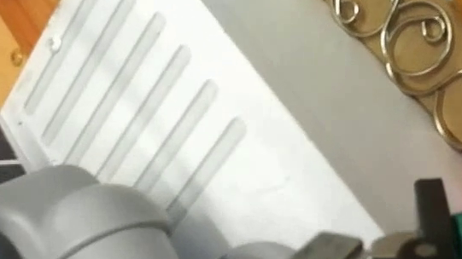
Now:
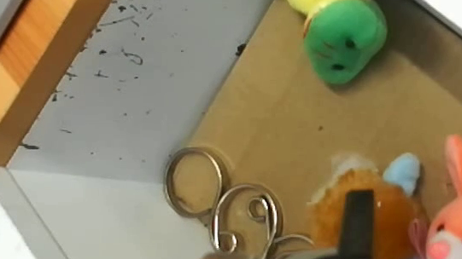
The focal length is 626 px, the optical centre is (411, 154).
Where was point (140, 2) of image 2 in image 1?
out of view
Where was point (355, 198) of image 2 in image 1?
moved
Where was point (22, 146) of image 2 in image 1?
out of view
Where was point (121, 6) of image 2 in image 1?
out of view
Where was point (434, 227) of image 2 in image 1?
out of view
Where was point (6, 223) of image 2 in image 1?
out of view
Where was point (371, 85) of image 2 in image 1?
out of view
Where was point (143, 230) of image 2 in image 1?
out of view
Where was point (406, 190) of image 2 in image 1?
out of view
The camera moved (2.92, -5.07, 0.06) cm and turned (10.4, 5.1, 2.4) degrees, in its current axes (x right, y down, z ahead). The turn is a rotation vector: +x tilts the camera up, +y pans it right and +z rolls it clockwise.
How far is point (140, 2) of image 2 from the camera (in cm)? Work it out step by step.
Match in image 1: out of view, so can't triangulate
Estimated depth ≈ 23.2 cm
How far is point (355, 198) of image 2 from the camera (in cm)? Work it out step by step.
Match in image 1: it moved, so can't triangulate
Estimated depth ≈ 15.0 cm
